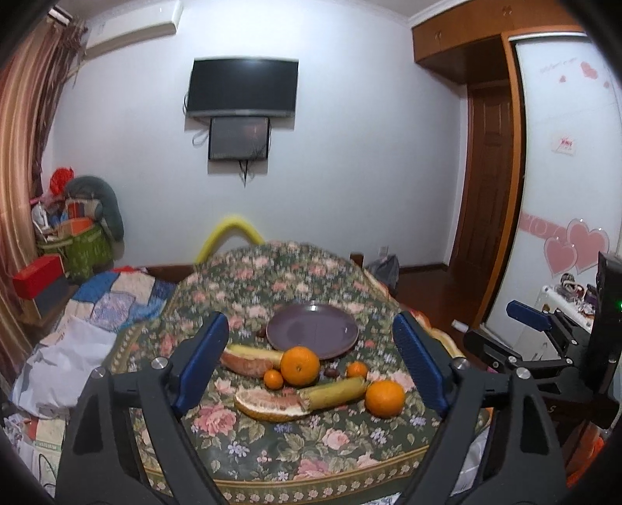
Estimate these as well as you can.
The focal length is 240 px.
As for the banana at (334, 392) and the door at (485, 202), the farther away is the door.
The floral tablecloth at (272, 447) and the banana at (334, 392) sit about 0.123 metres from each other.
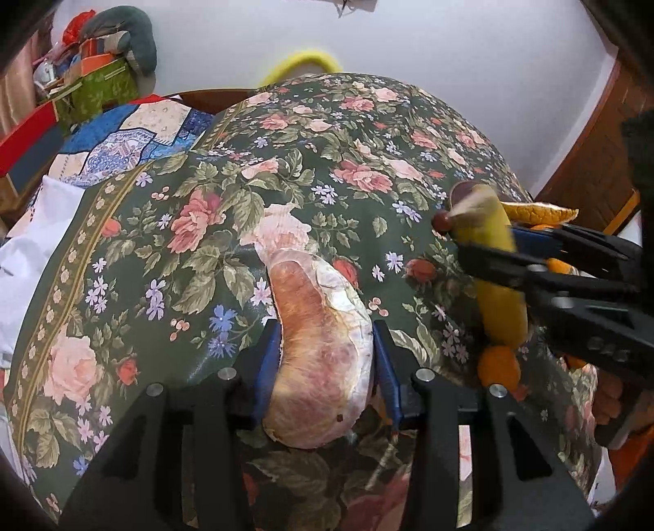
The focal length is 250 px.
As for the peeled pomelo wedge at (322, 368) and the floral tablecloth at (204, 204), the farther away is the floral tablecloth.
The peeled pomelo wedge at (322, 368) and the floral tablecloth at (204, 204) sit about 0.139 metres from each other.
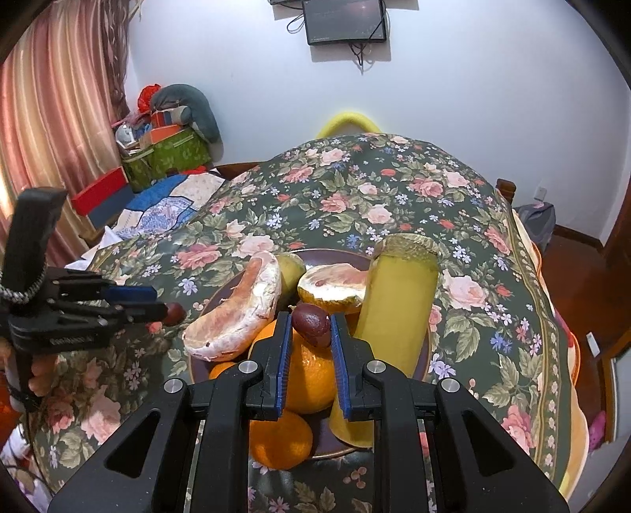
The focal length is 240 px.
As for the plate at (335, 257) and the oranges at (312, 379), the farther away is the plate.
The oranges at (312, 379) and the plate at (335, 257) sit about 0.144 metres from each other.
